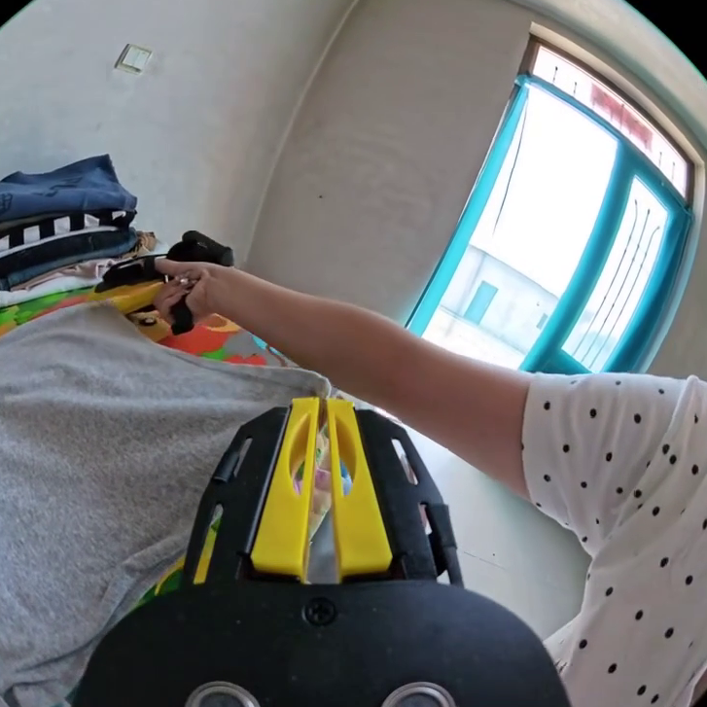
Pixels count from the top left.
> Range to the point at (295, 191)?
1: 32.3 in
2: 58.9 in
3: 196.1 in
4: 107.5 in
2
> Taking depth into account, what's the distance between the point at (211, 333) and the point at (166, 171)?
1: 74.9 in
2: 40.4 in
2
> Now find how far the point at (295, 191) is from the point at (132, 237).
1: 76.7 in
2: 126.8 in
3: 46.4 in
3
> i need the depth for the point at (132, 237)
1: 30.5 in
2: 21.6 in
2
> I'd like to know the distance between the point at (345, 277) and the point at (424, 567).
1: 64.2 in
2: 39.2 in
1
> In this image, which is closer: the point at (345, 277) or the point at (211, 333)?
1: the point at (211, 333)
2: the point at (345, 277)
1
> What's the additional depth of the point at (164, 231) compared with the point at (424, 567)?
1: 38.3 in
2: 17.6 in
1
